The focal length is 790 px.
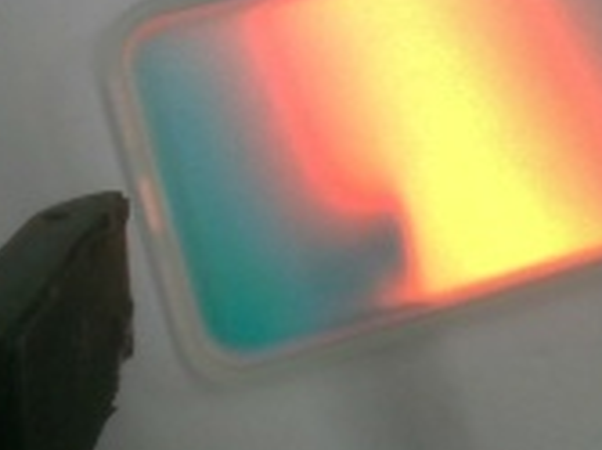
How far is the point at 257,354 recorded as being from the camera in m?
0.160

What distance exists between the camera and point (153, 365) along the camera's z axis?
15.9 centimetres

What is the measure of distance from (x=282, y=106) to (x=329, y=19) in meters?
0.020

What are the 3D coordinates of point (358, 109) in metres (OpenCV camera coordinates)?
(0.012, -0.023, 0.158)

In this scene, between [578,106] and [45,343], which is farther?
[578,106]

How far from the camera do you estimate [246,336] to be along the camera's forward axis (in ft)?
0.525

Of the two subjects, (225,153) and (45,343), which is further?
(225,153)

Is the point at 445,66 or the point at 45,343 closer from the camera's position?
the point at 45,343

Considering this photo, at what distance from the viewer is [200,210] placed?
157mm

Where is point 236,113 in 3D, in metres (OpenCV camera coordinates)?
(-0.013, -0.022, 0.156)

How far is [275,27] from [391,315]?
6.3 cm

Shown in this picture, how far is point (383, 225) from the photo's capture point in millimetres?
161

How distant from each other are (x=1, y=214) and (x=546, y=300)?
11.2 cm

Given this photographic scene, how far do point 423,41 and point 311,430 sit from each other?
3.26 inches

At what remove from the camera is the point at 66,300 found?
0.077m

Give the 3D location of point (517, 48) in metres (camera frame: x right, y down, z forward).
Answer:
(0.045, -0.037, 0.160)

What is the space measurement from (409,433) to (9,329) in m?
0.115

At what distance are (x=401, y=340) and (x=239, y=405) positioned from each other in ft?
0.117

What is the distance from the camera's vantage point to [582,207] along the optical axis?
16.5 centimetres

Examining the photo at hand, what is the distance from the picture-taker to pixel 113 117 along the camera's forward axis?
154 millimetres

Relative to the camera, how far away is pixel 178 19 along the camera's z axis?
153 millimetres
